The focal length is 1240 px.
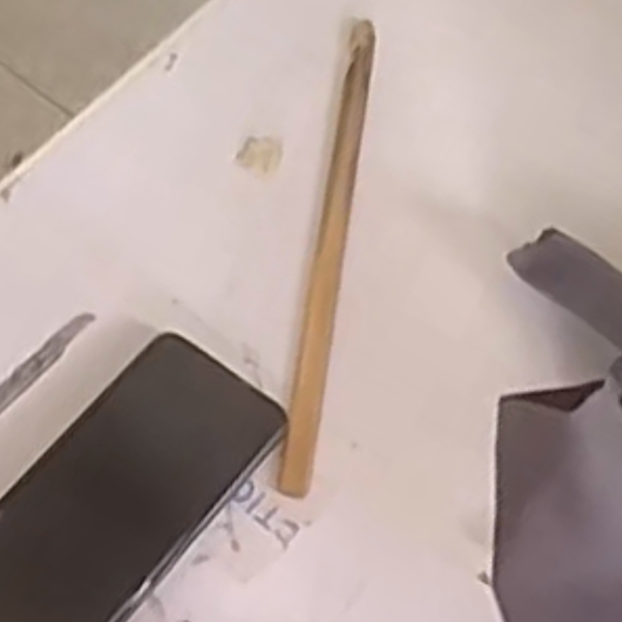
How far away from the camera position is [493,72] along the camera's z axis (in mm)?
671

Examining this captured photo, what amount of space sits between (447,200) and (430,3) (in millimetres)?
132

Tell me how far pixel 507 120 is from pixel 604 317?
0.457ft

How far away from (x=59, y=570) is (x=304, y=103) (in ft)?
0.909

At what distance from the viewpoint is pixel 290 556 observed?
1.800 feet

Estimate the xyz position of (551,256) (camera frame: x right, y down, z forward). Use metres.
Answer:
(0.113, -0.026, 0.583)

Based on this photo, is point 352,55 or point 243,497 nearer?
point 243,497

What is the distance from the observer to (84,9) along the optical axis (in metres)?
1.798

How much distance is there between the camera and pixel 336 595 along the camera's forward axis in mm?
540

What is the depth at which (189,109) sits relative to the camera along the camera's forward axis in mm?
659

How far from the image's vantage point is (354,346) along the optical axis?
593 mm

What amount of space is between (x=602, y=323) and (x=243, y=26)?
26.3 centimetres

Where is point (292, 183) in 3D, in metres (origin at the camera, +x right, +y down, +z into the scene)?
(-0.010, -0.066, 0.639)

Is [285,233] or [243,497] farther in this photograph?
[285,233]

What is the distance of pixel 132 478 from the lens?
0.549 metres

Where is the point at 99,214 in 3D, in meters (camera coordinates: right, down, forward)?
(-0.108, -0.049, 0.628)

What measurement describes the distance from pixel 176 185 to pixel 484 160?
6.28 inches

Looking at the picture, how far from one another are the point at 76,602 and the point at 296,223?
8.62 inches

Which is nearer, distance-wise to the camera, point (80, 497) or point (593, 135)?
point (80, 497)

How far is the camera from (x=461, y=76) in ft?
2.194

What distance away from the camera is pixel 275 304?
606mm
